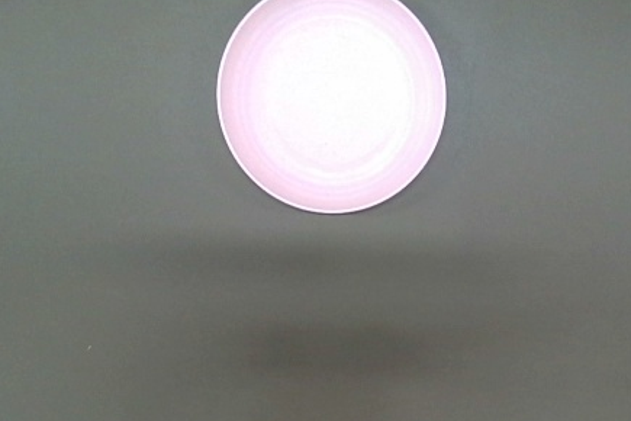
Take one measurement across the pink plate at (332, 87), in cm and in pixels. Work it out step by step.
Real size ≈ 19.7 cm
Edge pixels: (216, 95), (444, 95)
Apparent size = 444 − 216 = 228 px
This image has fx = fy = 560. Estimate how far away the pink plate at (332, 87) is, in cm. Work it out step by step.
Distance from the camera = focal length × real size / apparent size = 560 × 19.7 / 228 = 48.4 cm
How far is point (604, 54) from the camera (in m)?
0.507
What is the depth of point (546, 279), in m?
0.541
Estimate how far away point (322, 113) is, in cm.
50.4
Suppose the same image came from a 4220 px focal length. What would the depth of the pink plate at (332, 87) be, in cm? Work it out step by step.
Distance from the camera = focal length × real size / apparent size = 4220 × 19.7 / 228 = 364.6 cm
